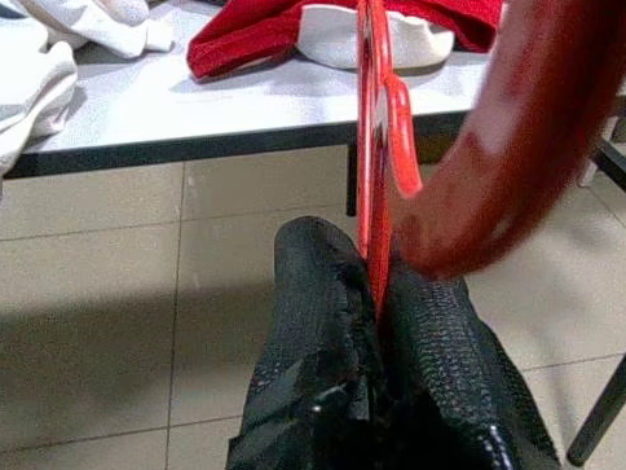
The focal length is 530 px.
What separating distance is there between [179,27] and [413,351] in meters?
0.42

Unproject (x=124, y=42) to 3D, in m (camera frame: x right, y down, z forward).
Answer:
(-0.138, -0.141, 0.379)

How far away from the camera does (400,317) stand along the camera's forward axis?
0.220 feet

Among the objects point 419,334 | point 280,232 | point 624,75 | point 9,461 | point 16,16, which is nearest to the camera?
point 624,75

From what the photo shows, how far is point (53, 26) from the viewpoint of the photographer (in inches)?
13.54

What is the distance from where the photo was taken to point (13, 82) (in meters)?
0.27

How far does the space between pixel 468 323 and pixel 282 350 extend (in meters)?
0.02

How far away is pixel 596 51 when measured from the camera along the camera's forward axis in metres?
0.04

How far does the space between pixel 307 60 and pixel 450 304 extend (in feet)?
1.08

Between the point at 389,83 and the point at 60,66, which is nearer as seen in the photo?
the point at 389,83

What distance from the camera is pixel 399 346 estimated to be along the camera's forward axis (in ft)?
0.21

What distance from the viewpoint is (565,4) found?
39 mm

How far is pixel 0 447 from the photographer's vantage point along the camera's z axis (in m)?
0.89

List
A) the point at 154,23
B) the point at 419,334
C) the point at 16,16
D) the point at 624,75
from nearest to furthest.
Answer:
the point at 624,75
the point at 419,334
the point at 16,16
the point at 154,23

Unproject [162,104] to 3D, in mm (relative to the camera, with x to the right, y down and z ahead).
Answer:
(-94, -81, 325)

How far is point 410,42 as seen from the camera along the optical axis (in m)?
0.33

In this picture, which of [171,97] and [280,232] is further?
[171,97]

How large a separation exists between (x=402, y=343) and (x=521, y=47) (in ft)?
0.12

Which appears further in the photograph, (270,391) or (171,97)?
(171,97)

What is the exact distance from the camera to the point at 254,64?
1.146ft

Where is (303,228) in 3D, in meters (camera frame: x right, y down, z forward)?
(-0.002, -0.001, 0.080)

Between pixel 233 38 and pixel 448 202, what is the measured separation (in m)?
0.31
